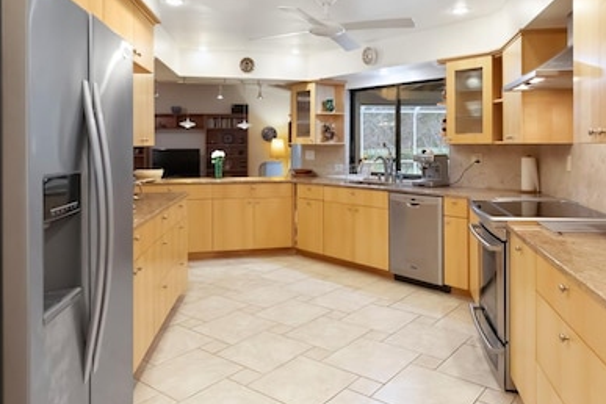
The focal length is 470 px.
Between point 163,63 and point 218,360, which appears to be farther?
point 163,63

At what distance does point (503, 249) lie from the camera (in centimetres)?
242

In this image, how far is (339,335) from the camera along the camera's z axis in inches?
131

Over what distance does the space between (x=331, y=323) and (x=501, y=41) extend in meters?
2.83

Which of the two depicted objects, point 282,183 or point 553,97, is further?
point 282,183

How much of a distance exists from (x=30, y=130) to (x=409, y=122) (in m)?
4.89

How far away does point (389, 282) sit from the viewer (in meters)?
4.73

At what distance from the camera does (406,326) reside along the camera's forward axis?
349cm

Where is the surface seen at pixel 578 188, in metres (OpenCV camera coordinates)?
(1.94, -0.09, 3.15)

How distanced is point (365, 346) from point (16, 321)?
7.69 ft

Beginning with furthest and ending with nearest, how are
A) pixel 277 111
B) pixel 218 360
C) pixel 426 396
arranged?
pixel 277 111, pixel 218 360, pixel 426 396

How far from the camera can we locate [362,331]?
11.2 ft

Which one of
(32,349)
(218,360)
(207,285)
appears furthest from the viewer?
(207,285)

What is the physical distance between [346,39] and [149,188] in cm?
273

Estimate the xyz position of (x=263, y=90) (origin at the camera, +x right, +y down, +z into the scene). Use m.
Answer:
(-0.68, -2.02, 8.46)

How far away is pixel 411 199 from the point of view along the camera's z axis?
444 cm

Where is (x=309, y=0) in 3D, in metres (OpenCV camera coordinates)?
(0.07, -1.76, 4.06)

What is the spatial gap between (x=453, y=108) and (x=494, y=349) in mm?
2566

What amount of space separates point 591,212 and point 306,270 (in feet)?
10.2

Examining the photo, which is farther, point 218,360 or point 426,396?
point 218,360

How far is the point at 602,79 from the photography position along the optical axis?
6.91 ft

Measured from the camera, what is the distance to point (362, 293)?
436 cm

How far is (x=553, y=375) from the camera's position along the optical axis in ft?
5.68
